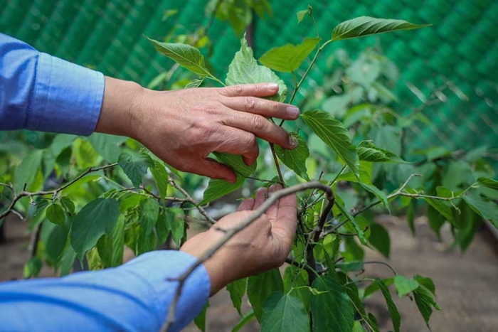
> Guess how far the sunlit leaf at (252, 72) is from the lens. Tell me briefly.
About 953 mm from the camera.
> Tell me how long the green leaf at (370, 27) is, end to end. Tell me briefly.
It comes to about 106 mm.
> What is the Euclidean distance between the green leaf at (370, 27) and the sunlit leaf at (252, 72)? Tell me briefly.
That's roughly 143 mm.
